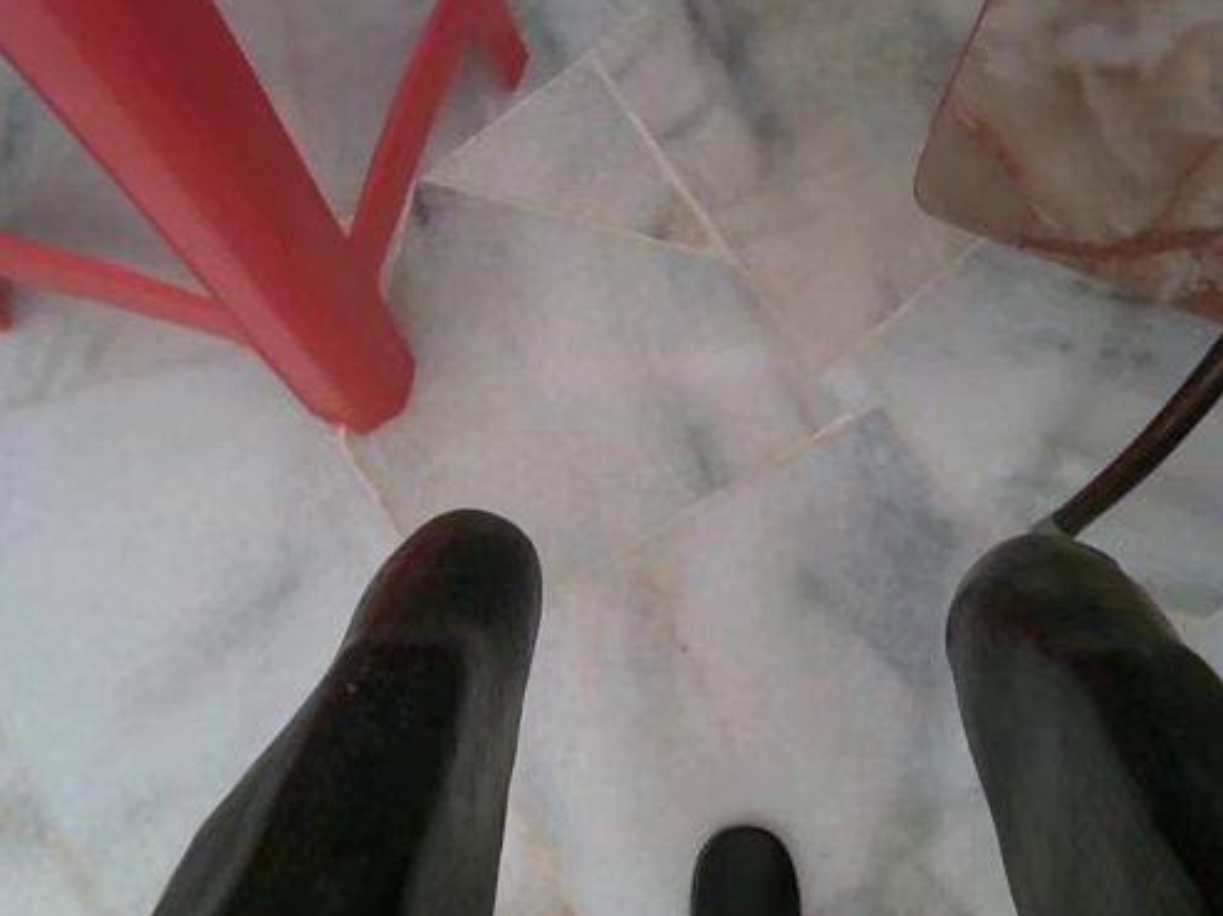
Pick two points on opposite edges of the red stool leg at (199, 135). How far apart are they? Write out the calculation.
Physical size: about 7.9 cm
Edges: (131, 196), (259, 83)
Size in the image = sqrt((259 - 131)^2 + (196 - 83)^2) = 171 px
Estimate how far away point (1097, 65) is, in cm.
37.5
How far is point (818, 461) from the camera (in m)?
0.704
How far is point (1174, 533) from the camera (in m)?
0.700
